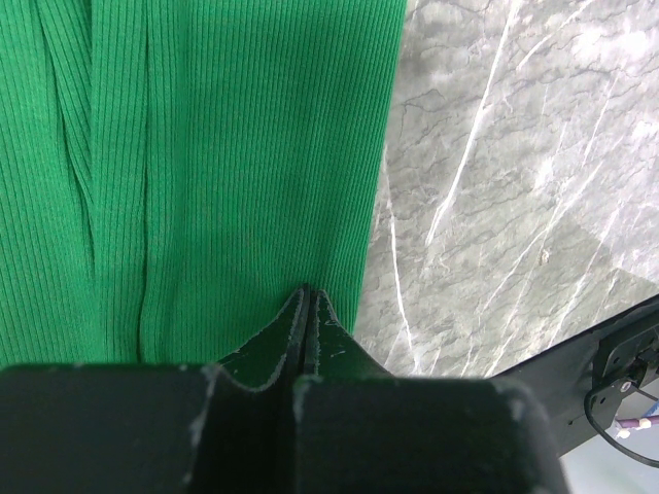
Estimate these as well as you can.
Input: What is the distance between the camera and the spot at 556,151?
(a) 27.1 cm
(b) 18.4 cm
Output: (b)
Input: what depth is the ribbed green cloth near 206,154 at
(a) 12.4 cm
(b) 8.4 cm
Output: (a)
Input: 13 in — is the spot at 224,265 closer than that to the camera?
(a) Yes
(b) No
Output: (a)
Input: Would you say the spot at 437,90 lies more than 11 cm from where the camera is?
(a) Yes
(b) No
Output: (a)
